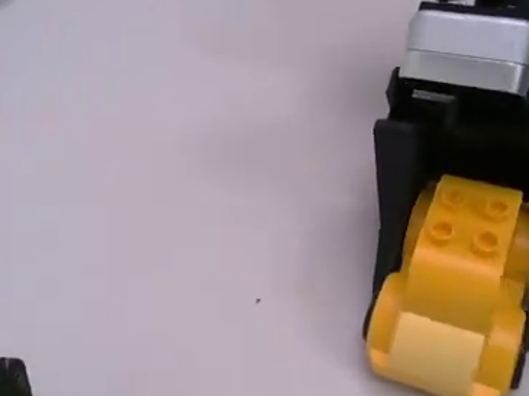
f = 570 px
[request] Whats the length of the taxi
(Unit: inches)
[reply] 3.3 inches
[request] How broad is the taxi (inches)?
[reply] 2.0 inches
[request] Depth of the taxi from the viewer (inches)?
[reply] 8.0 inches
